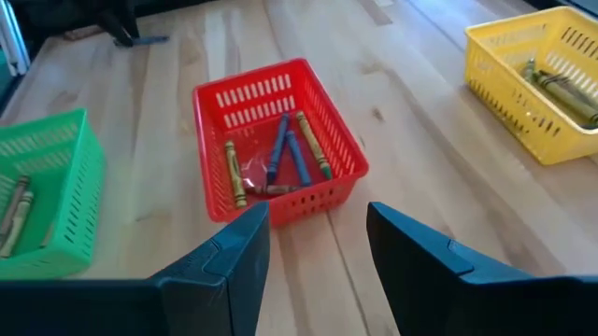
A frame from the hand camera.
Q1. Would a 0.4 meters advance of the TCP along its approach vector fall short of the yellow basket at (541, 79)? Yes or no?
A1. No

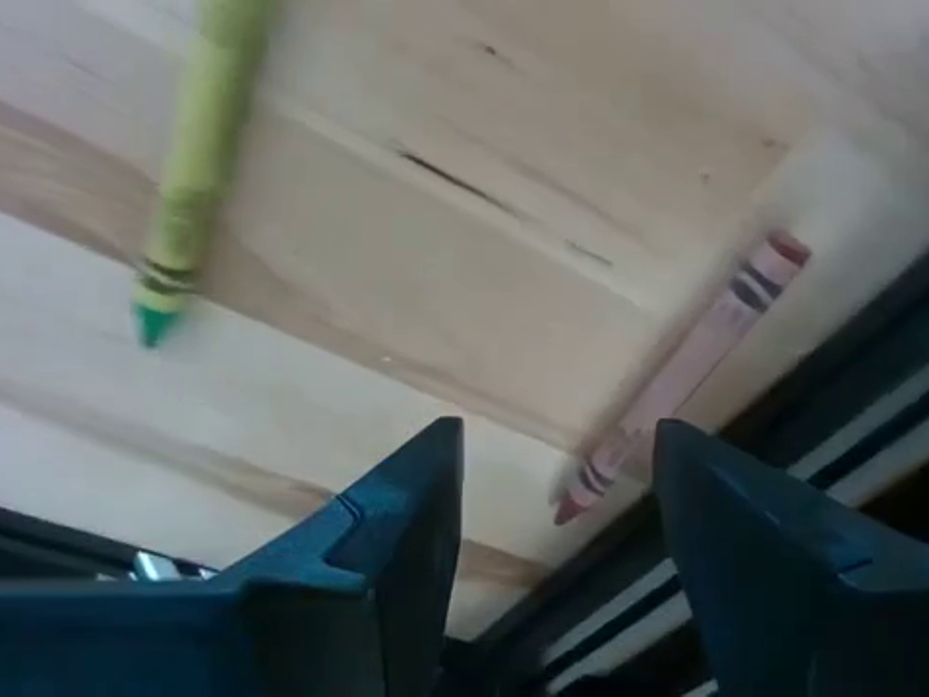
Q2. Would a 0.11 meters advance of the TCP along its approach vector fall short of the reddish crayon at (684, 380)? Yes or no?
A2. No

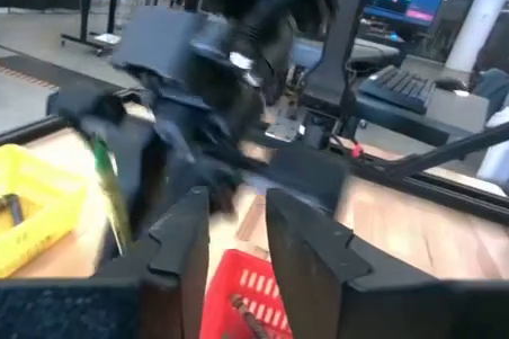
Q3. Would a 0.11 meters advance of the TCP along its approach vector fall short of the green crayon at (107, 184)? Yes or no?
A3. No

